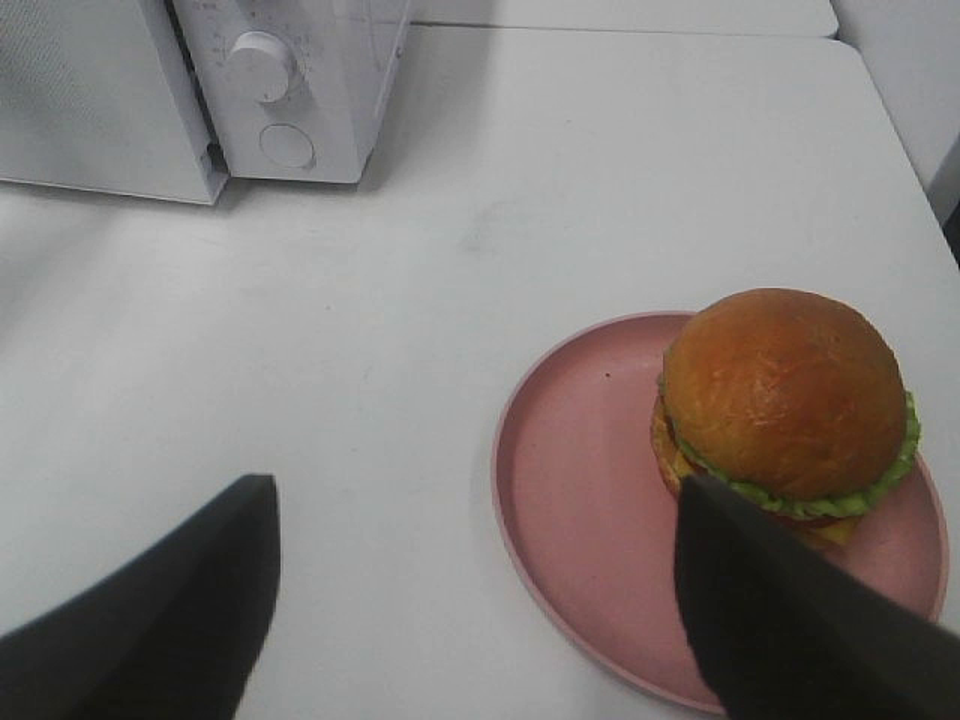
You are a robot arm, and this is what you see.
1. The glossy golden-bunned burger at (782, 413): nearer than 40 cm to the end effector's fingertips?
Yep.
